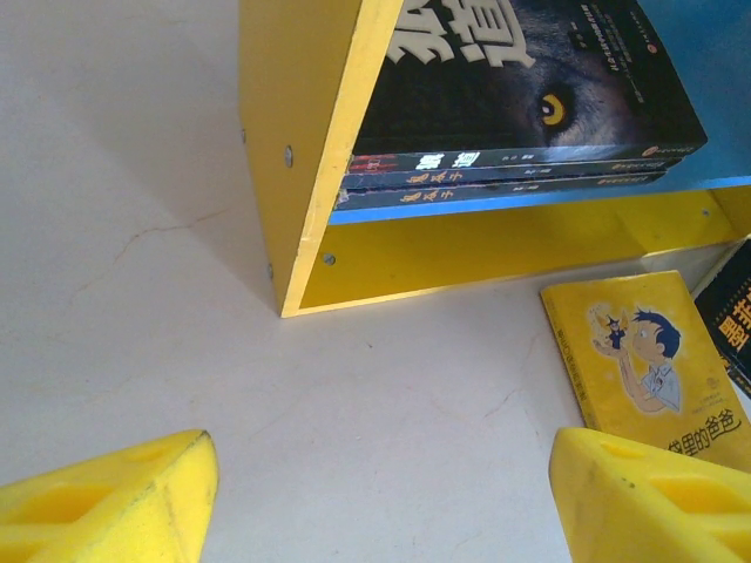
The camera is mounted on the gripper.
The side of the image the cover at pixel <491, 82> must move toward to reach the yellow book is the right.
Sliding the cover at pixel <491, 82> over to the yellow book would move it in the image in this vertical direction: down.
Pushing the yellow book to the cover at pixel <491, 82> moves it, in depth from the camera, closer
